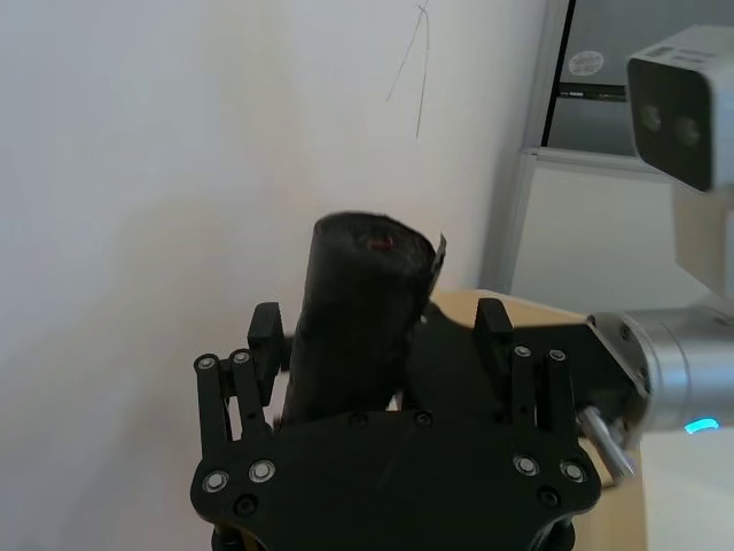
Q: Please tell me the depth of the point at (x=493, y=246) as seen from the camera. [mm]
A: Its depth is about 989 mm.
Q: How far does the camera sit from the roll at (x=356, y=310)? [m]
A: Looks like 0.131 m.
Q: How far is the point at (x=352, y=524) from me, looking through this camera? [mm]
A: It's 101 mm away.
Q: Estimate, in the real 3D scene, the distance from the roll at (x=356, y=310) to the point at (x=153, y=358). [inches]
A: Straight line: 5.0 in.
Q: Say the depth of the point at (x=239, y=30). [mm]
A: I'd say 218 mm.
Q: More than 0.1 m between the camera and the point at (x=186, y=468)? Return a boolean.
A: True
